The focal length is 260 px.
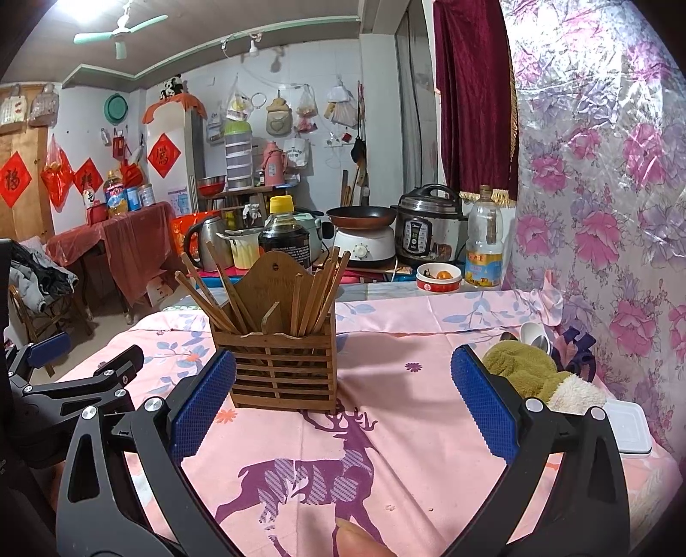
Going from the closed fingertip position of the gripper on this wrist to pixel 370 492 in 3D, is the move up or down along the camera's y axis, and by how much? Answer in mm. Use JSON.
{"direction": "down", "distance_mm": 170}

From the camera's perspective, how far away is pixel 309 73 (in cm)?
191.1

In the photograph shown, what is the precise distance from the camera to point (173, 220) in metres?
1.82

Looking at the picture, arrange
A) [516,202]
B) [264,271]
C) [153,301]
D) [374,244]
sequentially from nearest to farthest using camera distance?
1. [264,271]
2. [516,202]
3. [374,244]
4. [153,301]

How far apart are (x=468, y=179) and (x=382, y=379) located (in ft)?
2.75

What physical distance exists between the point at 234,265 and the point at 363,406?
2.895ft

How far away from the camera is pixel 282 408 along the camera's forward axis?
30.8cm

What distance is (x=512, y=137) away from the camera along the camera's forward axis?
1.638ft

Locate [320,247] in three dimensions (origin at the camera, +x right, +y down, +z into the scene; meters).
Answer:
(-0.086, -0.099, 0.982)

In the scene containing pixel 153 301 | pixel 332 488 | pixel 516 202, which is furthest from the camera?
pixel 153 301

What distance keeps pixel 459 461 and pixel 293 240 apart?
1.105ft

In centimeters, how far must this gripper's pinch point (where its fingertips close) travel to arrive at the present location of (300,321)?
15.7

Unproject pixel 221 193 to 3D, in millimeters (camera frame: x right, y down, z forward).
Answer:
(-1019, -673, 1974)

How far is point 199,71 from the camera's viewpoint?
1.84 metres

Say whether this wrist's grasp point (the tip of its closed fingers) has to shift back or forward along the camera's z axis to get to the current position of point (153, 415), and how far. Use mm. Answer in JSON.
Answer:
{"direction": "back", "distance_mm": 72}

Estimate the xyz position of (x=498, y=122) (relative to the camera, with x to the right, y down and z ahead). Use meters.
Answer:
(0.391, -0.383, 0.499)

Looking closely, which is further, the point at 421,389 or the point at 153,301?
the point at 153,301

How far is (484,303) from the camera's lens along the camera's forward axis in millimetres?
541

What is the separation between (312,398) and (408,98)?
7.728 ft

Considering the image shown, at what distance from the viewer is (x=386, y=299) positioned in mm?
607

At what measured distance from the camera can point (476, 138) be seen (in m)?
0.77

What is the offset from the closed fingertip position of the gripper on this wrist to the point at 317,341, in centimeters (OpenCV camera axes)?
(-2.9, 3.5, 14.7)

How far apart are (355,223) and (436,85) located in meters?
0.76

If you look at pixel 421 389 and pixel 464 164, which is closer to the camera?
pixel 421 389

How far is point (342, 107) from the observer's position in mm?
2030

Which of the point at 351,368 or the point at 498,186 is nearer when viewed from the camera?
the point at 351,368

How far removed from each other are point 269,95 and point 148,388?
8.344ft
